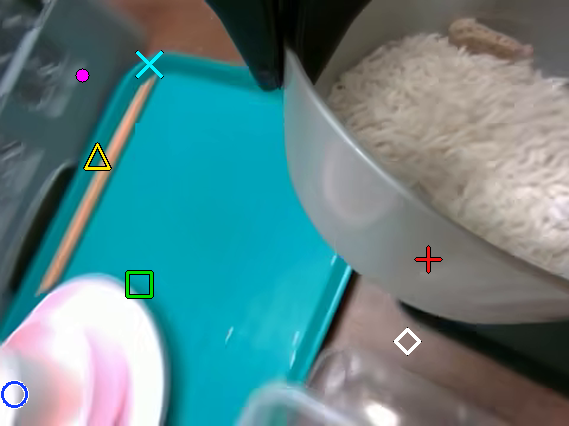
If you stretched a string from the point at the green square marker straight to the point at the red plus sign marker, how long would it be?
12.7 in or so.

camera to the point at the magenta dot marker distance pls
15.1 in or so.

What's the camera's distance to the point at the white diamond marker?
The camera is 10.0 in from the point at the white diamond marker.

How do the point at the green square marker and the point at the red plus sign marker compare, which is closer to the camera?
The point at the red plus sign marker is nearer the lens.

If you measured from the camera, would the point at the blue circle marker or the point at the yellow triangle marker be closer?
The point at the blue circle marker is the nearer one.

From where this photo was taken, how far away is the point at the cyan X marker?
15.9 in from the camera.

